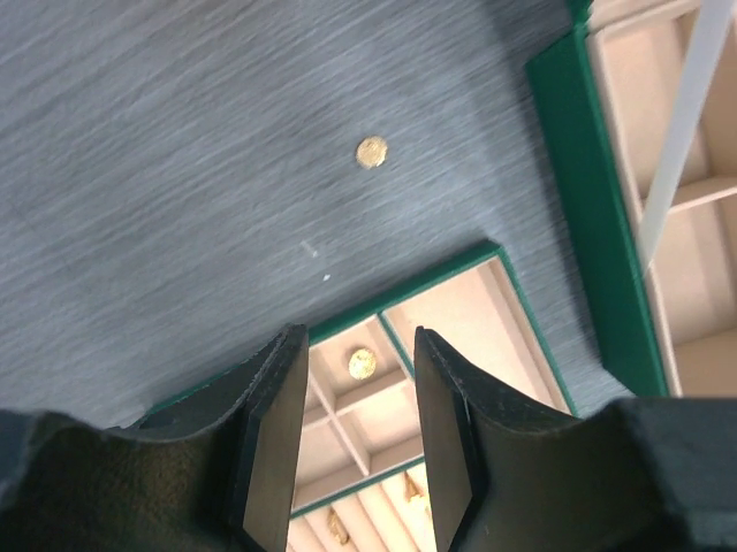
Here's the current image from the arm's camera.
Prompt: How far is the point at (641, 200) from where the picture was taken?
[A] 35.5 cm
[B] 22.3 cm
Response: [B] 22.3 cm

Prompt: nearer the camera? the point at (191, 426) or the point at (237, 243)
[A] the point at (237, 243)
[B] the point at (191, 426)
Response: [B] the point at (191, 426)

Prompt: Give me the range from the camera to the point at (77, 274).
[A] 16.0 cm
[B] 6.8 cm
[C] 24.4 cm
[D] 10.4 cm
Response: [C] 24.4 cm

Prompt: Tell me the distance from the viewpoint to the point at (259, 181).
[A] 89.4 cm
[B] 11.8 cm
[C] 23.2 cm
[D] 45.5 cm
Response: [C] 23.2 cm

